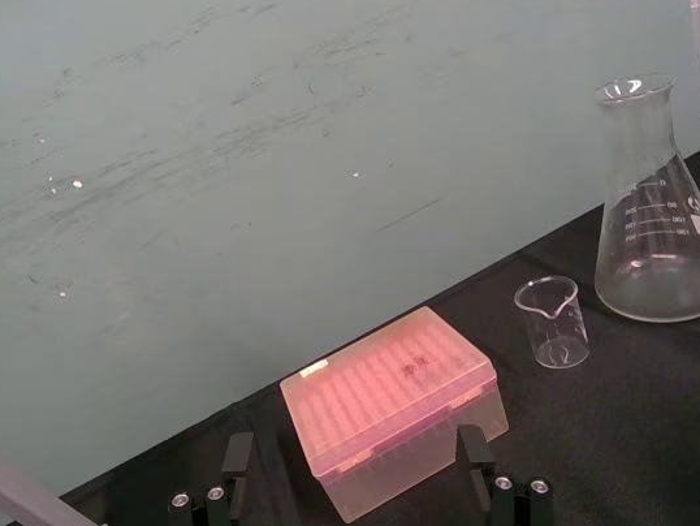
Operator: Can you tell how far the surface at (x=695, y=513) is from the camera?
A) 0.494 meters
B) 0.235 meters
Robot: B
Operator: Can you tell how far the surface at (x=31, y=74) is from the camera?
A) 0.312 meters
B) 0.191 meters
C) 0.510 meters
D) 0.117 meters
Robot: C
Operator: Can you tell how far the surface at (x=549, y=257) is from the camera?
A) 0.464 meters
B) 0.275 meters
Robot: A
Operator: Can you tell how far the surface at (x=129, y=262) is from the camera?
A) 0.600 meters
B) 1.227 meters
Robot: A
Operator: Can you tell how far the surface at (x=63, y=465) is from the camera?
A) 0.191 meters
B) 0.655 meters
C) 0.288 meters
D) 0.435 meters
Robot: B
